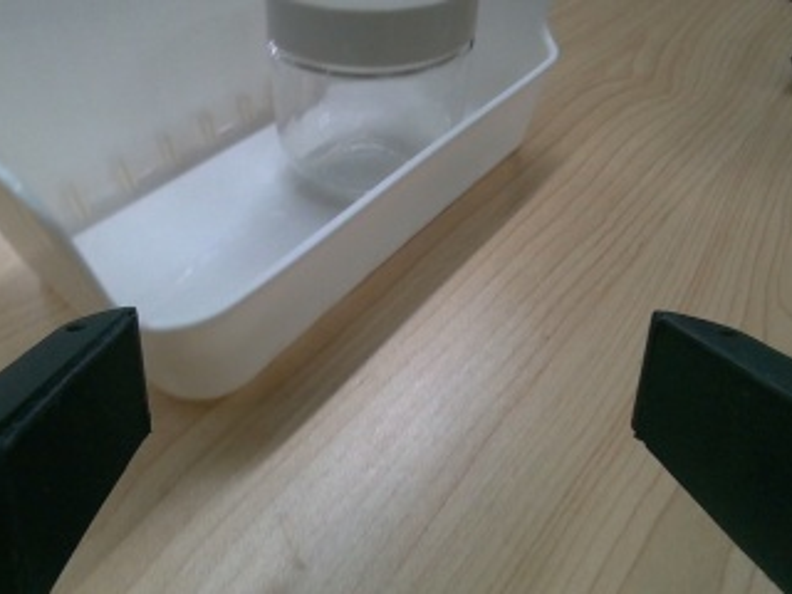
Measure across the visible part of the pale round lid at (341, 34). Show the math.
Actual size ≈ 7.0 cm
Edges: (271, 34), (471, 34)
Size in pixels = 471 - 271 = 200 px
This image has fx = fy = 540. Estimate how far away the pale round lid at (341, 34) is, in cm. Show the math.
Distance from the camera = focal length · actual size / size in pixels = 540 · 7.0 / 200 = 18.9 cm
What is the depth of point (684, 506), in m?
0.152
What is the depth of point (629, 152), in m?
0.271
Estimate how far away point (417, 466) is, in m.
0.163
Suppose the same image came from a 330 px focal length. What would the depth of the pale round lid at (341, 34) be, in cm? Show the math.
Distance from the camera = focal length · actual size / size in pixels = 330 · 7.0 / 200 = 11.6 cm
